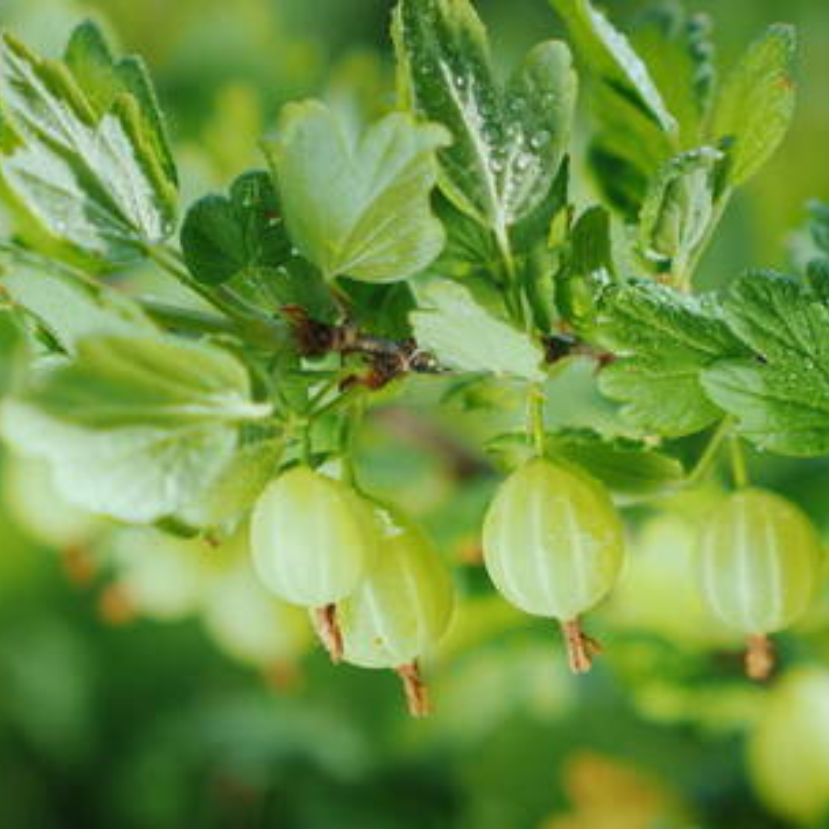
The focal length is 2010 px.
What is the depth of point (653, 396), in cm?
24.2
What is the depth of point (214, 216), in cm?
23.9
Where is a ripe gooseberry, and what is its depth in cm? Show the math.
Pixel: (554, 546)
Endpoints: (535, 459), (582, 672)
Apparent span = sqrt((582 - 535)**2 + (672 - 459)**2) = 218 px
Real span ~ 2.6 cm
Distance from the camera = focal length * real span / apparent span = 2010 * 2.6 / 218 = 24.0 cm
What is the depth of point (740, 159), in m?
0.24
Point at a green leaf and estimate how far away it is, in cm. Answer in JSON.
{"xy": [134, 424], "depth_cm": 21.7}
